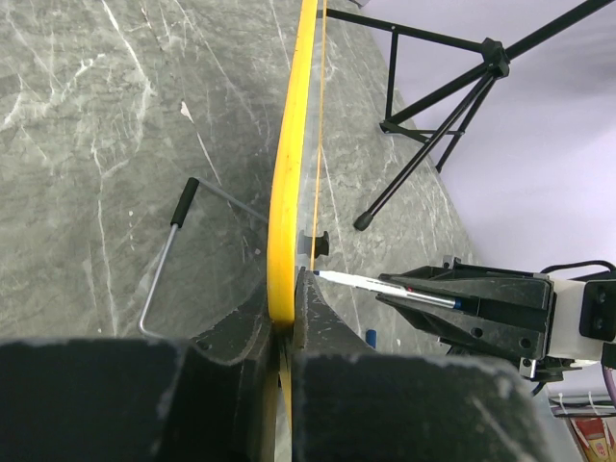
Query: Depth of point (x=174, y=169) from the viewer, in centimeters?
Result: 35.0 centimeters
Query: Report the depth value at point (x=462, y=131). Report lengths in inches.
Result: 28.1 inches
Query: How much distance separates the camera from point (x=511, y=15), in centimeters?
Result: 72.5 centimeters
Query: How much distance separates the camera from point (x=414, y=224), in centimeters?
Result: 66.2 centimeters
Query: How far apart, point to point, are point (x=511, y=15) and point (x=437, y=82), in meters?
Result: 0.177 meters
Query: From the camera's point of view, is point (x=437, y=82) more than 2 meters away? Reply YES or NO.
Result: NO
